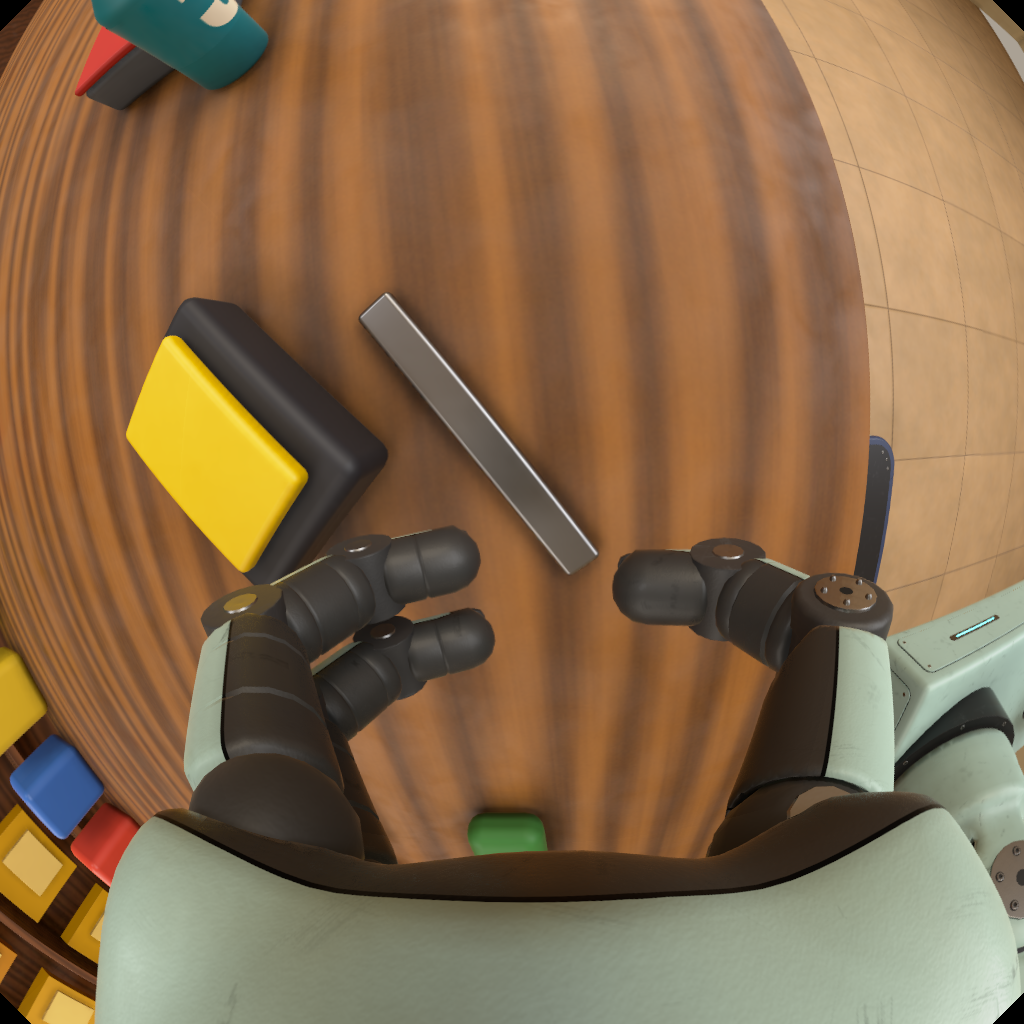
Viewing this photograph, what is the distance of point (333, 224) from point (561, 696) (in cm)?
28.7

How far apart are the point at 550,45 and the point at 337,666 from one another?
0.297 m

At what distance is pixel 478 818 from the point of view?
265 millimetres

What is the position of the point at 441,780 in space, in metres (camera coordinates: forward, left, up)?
(0.268, 0.052, -0.200)

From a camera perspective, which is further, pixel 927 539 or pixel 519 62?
pixel 927 539

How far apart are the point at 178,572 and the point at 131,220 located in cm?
25.8

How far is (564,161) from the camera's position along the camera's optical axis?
0.148m

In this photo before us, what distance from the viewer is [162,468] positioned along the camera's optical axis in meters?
0.147

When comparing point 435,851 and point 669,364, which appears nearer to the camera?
point 669,364

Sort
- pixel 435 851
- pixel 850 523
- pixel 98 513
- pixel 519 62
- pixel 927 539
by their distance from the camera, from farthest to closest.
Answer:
pixel 927 539 > pixel 435 851 > pixel 98 513 > pixel 850 523 > pixel 519 62

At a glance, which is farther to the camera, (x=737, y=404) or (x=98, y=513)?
(x=98, y=513)

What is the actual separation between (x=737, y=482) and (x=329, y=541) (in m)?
0.213

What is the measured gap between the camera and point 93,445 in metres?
0.208

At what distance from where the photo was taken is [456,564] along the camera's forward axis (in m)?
0.122

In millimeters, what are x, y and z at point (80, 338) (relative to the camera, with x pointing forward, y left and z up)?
(183, 332, 134)

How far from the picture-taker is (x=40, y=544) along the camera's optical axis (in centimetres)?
24.9

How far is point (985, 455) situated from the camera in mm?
831

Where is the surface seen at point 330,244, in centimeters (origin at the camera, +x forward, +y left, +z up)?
(16.6, 8.9, 13.2)

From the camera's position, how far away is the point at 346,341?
0.181 m

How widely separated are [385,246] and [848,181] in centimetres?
138.6

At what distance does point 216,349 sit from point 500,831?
1.134 ft

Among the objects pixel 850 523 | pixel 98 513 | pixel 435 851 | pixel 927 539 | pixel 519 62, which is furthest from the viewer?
pixel 927 539

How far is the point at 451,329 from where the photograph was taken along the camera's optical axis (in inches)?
6.98
